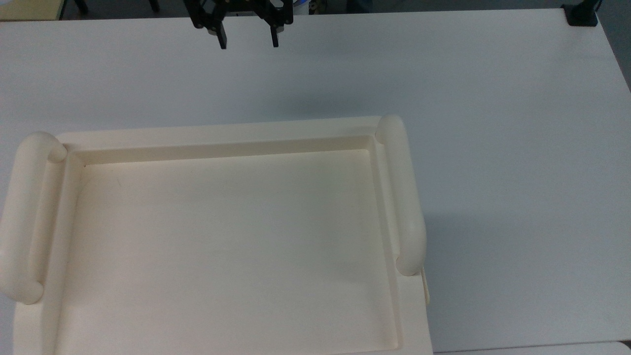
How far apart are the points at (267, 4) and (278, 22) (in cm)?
2.6
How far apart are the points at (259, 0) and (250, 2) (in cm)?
1.4
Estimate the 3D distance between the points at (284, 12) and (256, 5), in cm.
3.9
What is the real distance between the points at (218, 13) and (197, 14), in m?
0.030
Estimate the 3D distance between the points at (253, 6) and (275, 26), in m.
0.047
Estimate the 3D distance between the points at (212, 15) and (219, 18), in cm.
2.9
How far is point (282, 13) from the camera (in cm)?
58.8
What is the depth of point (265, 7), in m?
0.587
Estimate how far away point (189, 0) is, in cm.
56.7
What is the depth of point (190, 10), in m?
0.580
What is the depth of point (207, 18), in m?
0.604
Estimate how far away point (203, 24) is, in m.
0.610
